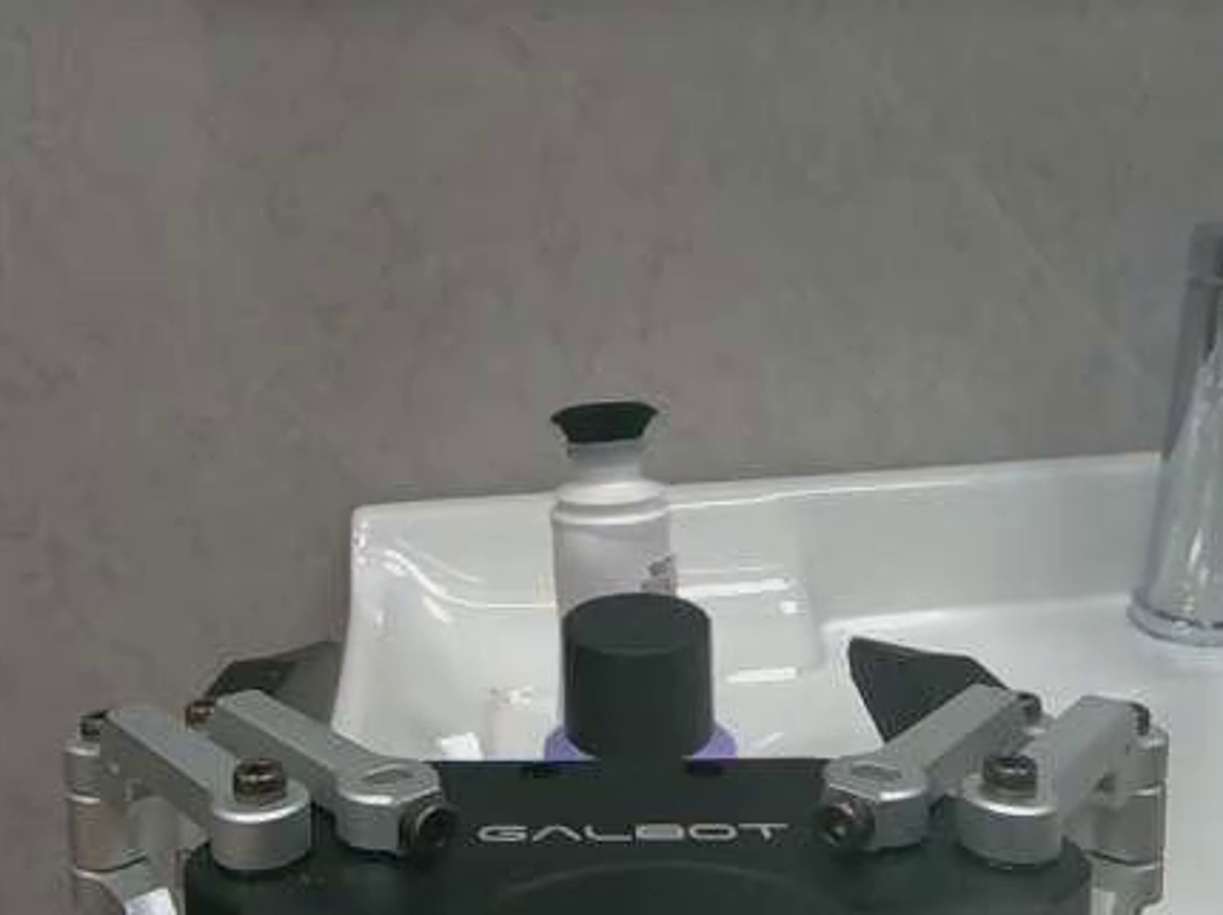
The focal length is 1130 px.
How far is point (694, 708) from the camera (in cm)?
24.6
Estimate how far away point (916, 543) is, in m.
0.554
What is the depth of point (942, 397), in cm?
57.1
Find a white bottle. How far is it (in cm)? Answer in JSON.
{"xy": [611, 520], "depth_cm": 35.3}
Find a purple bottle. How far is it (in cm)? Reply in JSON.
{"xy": [637, 648], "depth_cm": 24.3}
